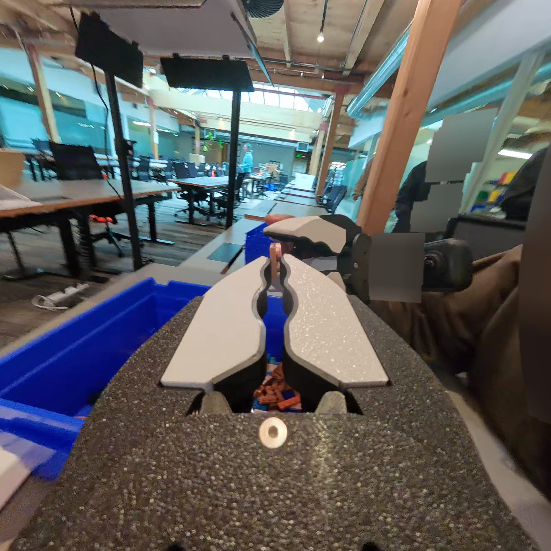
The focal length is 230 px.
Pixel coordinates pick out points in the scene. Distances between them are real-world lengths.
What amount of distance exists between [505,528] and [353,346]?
0.042 metres

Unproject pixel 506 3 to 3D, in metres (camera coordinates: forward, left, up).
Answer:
(2.408, -2.411, 2.832)

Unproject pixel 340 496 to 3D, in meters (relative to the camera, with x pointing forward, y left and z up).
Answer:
(0.041, -0.012, -0.039)

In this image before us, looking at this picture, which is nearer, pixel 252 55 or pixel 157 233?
pixel 252 55

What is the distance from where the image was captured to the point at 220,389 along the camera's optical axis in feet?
0.213

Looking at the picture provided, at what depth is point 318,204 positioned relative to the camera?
461.7cm

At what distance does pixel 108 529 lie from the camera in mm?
38

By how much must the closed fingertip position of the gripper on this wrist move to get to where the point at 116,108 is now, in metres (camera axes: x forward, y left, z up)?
(0.374, 0.357, 0.366)

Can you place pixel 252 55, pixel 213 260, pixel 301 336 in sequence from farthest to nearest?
pixel 213 260
pixel 252 55
pixel 301 336

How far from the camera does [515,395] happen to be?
12.14 inches

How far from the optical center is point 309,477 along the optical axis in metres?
0.043

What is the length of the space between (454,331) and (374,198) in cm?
143.0

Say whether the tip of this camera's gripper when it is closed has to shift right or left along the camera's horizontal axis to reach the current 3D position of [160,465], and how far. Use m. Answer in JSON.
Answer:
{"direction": "left", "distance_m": 0.022}

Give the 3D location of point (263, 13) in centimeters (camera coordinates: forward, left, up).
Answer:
(123.0, 6.6, 139.5)

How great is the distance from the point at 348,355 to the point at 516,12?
4.131 metres

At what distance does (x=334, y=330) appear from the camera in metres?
0.079

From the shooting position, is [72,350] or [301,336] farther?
[72,350]

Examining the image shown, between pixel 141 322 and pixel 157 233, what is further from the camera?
pixel 157 233

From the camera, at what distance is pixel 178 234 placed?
3.693m

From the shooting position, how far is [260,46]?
4962mm

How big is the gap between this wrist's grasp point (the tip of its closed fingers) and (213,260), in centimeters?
86.8

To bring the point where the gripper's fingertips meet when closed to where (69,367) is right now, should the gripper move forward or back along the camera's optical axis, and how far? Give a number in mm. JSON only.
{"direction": "forward", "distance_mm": 99}

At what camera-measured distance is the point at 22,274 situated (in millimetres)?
1984

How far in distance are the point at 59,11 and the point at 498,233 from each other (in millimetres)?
7978

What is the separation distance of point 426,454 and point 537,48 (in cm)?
359.3

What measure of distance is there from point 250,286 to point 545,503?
447 millimetres

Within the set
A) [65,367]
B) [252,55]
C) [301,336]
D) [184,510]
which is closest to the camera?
[184,510]
